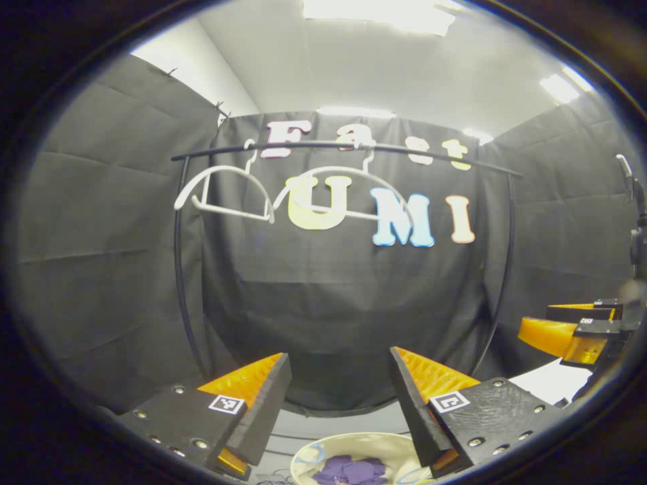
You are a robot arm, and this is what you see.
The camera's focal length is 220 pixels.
### how much farther is the point at (210, 142) compared to the point at (282, 244)
Give it in millimetres. No need to be exact.
201

